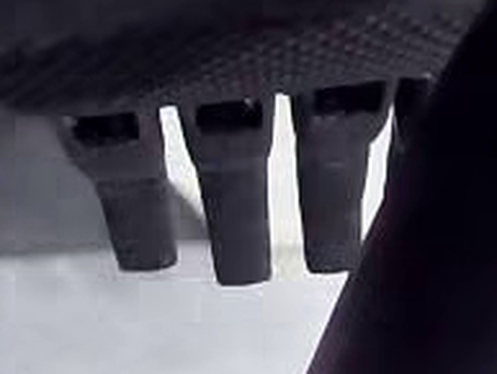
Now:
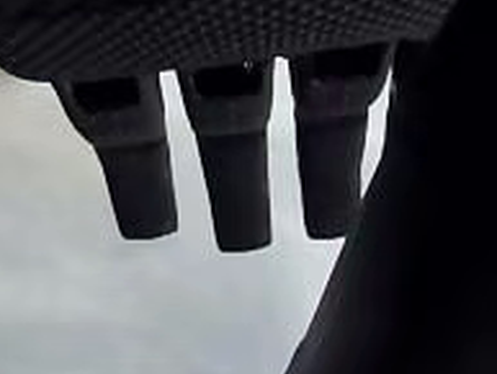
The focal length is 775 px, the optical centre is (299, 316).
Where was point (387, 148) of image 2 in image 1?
on the gripper
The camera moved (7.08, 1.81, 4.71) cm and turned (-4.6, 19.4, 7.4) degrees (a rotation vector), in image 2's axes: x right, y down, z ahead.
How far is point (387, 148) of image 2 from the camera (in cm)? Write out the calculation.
Match in image 1: it moves with the camera, so can't triangulate
Depth by eye: about 5.7 cm
